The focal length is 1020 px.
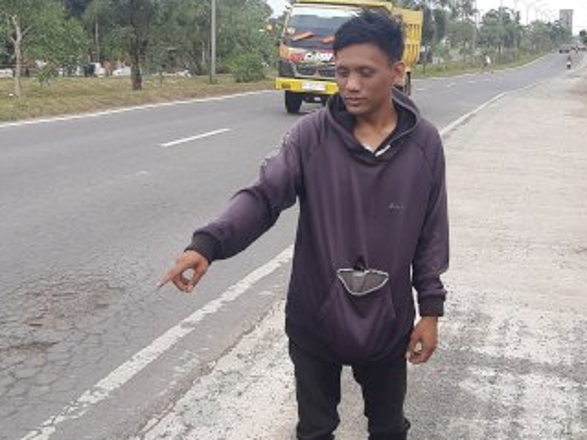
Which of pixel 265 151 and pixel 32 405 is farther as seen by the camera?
pixel 265 151

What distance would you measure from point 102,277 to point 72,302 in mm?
653

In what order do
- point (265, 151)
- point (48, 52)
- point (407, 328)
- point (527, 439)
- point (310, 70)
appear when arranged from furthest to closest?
point (48, 52), point (310, 70), point (265, 151), point (527, 439), point (407, 328)

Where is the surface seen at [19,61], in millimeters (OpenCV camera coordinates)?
(-6729, -3878, 25211)

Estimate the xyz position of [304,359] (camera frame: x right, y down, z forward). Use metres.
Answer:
(0.03, 0.41, 2.97)

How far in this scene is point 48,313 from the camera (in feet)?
18.8

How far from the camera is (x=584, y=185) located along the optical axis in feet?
38.7

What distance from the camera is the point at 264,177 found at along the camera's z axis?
2.94 m

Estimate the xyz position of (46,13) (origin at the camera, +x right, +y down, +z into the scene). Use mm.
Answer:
(-6001, -5012, 25031)

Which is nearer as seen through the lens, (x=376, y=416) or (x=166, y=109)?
(x=376, y=416)

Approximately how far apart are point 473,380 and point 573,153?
11236 mm

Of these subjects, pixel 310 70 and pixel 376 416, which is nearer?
pixel 376 416

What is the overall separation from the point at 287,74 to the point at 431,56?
58.6 m

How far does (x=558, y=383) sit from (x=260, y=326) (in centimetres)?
168

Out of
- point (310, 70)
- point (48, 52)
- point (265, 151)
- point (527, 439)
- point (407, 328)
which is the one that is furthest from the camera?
point (48, 52)

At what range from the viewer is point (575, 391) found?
4.76 metres

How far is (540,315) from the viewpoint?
19.9 ft

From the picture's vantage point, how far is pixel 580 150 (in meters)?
16.0

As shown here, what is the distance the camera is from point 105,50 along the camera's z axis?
1338 inches

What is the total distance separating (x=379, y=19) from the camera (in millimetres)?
2820

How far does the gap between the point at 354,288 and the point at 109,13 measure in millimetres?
29562

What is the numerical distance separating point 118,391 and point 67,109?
1687cm

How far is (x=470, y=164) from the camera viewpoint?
13.2 meters
